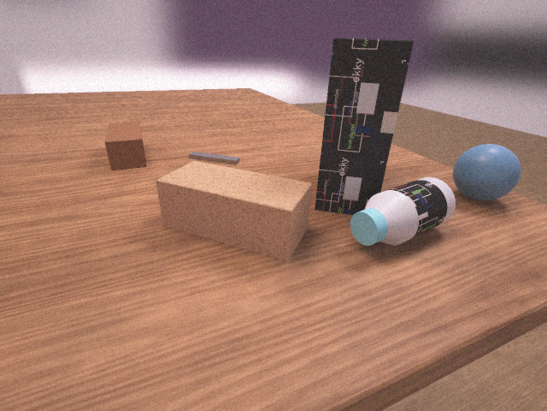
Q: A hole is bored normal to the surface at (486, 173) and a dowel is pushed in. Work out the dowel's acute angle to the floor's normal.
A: 74°
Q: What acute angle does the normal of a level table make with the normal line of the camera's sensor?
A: 62°
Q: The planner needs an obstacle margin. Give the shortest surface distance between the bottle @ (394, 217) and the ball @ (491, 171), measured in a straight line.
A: 3.0 inches
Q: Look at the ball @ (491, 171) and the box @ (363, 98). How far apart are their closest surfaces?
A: 3.7 inches
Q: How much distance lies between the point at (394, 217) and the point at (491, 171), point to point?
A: 6.5 inches
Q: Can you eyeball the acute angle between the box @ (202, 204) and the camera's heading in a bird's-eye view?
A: 69°
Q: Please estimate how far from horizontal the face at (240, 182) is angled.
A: 0°
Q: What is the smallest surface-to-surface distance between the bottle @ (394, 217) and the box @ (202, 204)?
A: 1.6 inches
